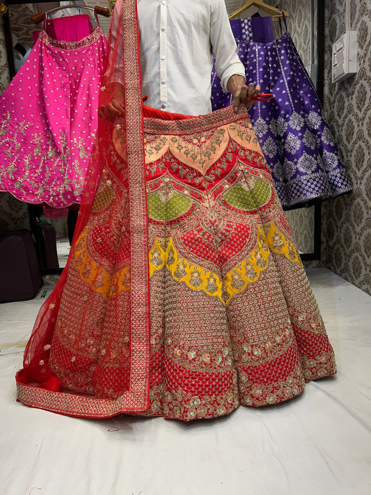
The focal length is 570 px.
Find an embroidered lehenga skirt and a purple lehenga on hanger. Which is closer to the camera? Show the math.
Embroidered lehenga skirt: at (193, 288), depth ≈ 176.3 cm
Purple lehenga on hanger: at (287, 116), depth ≈ 285.9 cm
Comparison: 176.3 < 285.9
Closer: embroidered lehenga skirt
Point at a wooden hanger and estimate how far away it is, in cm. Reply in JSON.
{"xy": [95, 9], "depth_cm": 291.8}
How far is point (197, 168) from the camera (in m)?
1.868
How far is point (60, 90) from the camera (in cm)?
283.6
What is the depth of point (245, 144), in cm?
191.2
